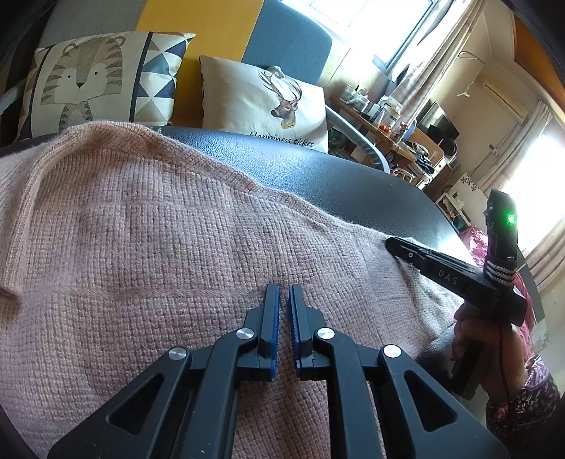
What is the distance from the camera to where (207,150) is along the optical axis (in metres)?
0.192

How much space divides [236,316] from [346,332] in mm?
69

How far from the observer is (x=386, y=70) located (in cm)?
112.3

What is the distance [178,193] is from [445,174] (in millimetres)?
3034

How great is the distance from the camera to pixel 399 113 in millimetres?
1145

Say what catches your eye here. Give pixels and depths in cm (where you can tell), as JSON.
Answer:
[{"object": "pink sweater", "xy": [148, 247], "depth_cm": 10.1}, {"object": "floral sleeve", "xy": [526, 402]}]

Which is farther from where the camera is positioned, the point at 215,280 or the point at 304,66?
the point at 304,66

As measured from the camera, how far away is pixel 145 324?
8.0cm

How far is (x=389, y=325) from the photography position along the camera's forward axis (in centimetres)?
14.2

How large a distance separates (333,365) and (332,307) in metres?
0.071

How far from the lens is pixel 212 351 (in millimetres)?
65

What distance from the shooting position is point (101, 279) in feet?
0.261

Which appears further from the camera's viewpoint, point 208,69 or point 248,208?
point 208,69

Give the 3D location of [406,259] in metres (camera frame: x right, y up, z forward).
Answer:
(0.131, -0.025, 0.194)

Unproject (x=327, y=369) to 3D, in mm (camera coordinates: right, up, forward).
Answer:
(17, -48, 65)

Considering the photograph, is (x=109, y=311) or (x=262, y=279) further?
(x=262, y=279)

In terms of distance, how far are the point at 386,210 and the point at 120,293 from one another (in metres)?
0.351

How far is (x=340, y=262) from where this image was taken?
0.160 metres
